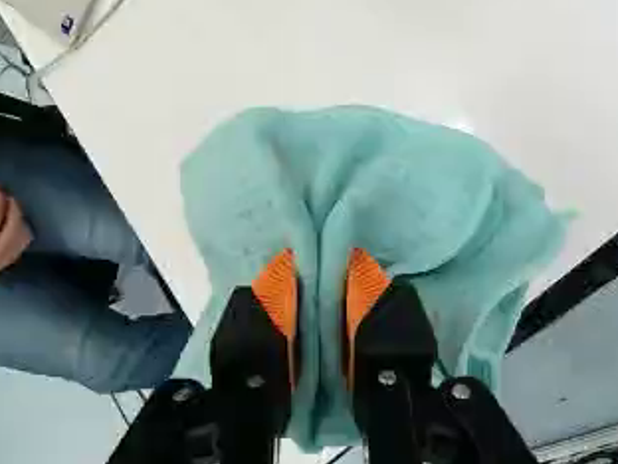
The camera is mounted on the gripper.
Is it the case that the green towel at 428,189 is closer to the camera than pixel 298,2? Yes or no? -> Yes.
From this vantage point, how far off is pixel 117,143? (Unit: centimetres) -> 48.4 cm.
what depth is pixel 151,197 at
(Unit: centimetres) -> 46.1 cm.
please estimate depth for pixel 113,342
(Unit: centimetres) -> 87.0 cm.
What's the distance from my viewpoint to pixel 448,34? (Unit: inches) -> 12.8 in.
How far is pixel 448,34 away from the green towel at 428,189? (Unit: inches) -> 7.5 in.
